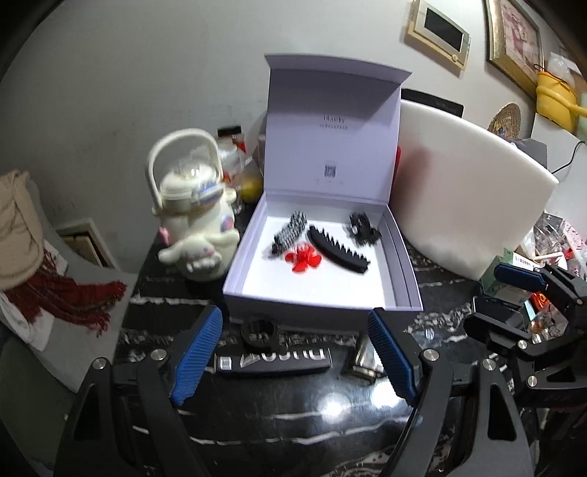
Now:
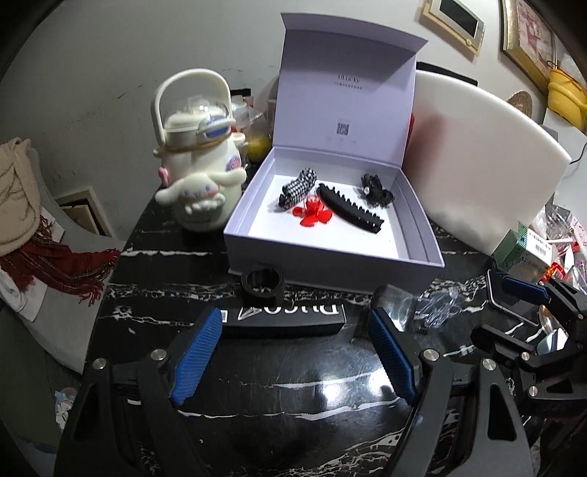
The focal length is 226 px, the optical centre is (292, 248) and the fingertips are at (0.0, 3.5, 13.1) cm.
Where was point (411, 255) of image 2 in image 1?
[396, 296]
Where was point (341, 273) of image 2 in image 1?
[328, 321]
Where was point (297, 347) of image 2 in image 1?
[292, 384]
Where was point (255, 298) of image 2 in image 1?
[253, 347]
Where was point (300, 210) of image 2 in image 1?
[292, 256]
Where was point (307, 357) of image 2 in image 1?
[300, 393]
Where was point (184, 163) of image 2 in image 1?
[182, 225]
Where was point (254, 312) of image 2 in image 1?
[253, 361]
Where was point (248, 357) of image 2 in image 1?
[250, 394]
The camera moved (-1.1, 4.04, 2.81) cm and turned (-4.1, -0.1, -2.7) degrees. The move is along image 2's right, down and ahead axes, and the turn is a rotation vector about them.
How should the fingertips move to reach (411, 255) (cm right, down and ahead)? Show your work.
In image 1: (396, 296)
Lens distortion: too large to triangulate
Estimated depth ~ 26.6 cm
Right of the camera ~ 15.5 cm
Down from the camera ~ 1.0 cm
Offset = (right, down, depth) - fingertips = (15.5, 1.0, 26.6) - (0.0, 3.5, 13.1) = (15.5, -2.5, 13.5) cm
Is that point where the fingertips would close? no
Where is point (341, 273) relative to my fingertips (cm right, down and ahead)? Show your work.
In image 1: (328, 321)
Lens distortion: too large to triangulate
Estimated depth ~ 21.6 cm
Right of the camera = (x - centre x) * depth / focal length = (341 - 292) * 21.6 / 226 = 4.7 cm
Down from the camera = (y - centre y) * depth / focal length = (273 - 248) * 21.6 / 226 = 2.4 cm
Offset = (right, down, depth) - fingertips = (4.7, 2.4, 21.6) - (0.0, 3.5, 13.1) = (4.7, -1.1, 8.5) cm
Is that point where the fingertips would close? no
